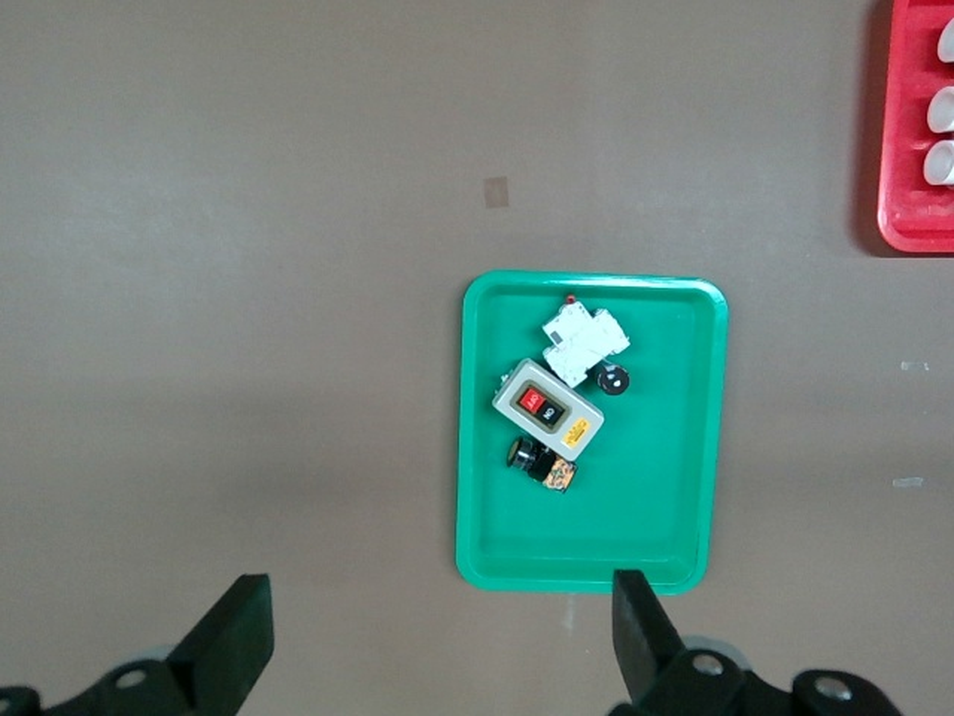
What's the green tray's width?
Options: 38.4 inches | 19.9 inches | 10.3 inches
10.3 inches
